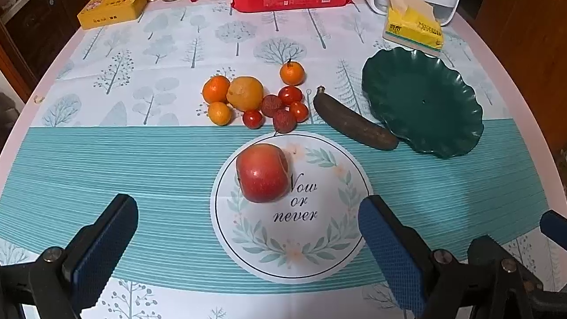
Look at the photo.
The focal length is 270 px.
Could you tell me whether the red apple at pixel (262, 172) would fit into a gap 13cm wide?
yes

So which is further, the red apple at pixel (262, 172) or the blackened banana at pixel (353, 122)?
the blackened banana

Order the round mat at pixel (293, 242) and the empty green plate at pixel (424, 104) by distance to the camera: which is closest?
the round mat

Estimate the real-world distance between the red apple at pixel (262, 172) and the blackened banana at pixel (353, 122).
~6.0in

